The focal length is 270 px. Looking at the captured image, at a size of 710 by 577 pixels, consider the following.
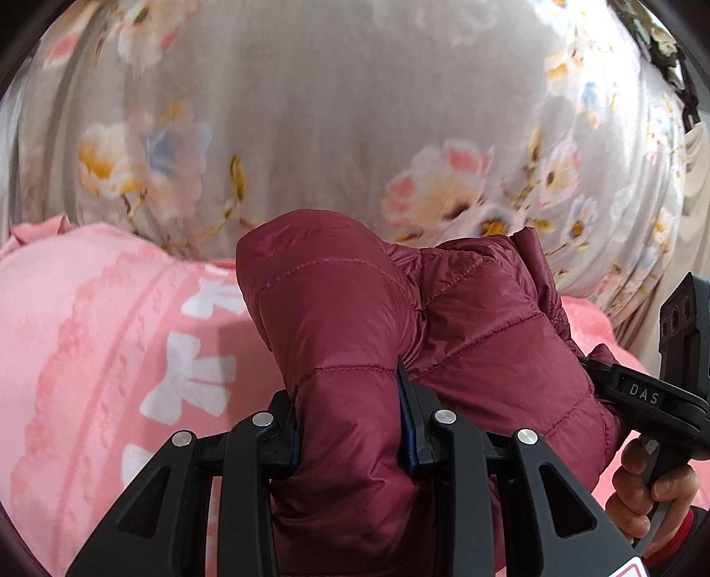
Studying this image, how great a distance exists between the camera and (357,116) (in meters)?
0.306

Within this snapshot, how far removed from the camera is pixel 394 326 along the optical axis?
0.107 m

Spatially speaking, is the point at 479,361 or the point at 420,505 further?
the point at 479,361

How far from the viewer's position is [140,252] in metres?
0.331

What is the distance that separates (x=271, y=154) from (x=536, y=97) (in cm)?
46.2

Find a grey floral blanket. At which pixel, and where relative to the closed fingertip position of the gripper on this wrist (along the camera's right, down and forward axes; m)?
(333, 111), offset (-0.029, -0.276, 0.167)

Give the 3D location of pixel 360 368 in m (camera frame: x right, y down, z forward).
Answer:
(0.002, 0.022, 0.085)

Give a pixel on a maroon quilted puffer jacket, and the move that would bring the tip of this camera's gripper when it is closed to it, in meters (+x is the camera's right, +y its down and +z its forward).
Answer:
(466,337), offset (0.051, -0.016, -0.011)

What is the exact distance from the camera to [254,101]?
27.1 centimetres

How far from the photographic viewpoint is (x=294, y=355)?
9.0cm

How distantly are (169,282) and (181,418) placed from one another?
21.2 centimetres

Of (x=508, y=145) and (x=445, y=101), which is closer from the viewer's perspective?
(x=445, y=101)

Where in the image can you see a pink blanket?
(89, 355)

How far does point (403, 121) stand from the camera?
0.318 m

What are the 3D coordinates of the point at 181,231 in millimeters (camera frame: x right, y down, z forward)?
(-289, -109, 380)

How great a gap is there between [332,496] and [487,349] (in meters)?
0.092

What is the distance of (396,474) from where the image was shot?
0.215 ft

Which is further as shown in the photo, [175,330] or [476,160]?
[476,160]

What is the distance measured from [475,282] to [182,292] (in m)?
0.351

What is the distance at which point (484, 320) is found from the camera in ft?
0.415
